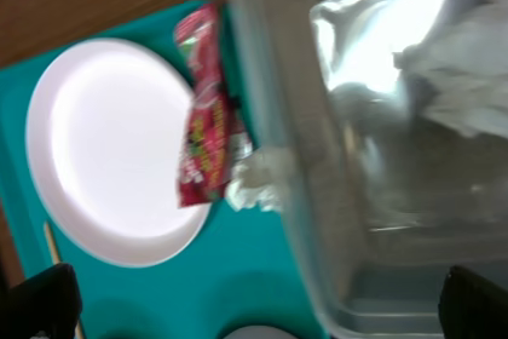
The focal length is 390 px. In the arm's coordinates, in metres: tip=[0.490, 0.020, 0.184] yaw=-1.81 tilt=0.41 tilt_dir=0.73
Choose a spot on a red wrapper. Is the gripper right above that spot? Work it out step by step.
Red wrapper: pixel (206, 157)
Spot straight below the gripper: (350, 143)
Offset right in the image: about -0.089 m
Offset up in the image: about -0.008 m
Image right, in the arm's axes = (cos(yaw), sin(yaw)) = (cos(-1.81), sin(-1.81)) = (-0.237, -0.972)
Image up, in the arm's axes = (-sin(yaw), cos(yaw)) = (0.972, -0.237)
Move = offset right * image right + offset up * image up = -0.089 * (-0.237, -0.972) + (-0.008) * (0.972, -0.237) = (0.013, 0.088) m
New position = tip + move = (0.490, 0.020) + (0.013, 0.088) = (0.503, 0.108) m
Length of the move = sqrt(0.013^2 + 0.088^2) = 0.089 m
Lined up (within 0.02 m)? 0.089 >= 0.02, so no
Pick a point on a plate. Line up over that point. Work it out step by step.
Plate: pixel (109, 107)
Spot straight below the gripper: (350, 143)
Offset right in the image: about -0.195 m
Offset up in the image: about 0.016 m
Image right, in the arm's axes = (cos(yaw), sin(yaw)) = (cos(-1.81), sin(-1.81)) = (-0.237, -0.972)
Image up, in the arm's axes = (-sin(yaw), cos(yaw)) = (0.972, -0.237)
Move = offset right * image right + offset up * image up = -0.195 * (-0.237, -0.972) + 0.016 * (0.972, -0.237) = (0.062, 0.186) m
New position = tip + move = (0.490, 0.020) + (0.062, 0.186) = (0.552, 0.206) m
Length of the move = sqrt(0.062^2 + 0.186^2) = 0.196 m
Already lined up (within 0.02 m)? 0.196 >= 0.02, so no
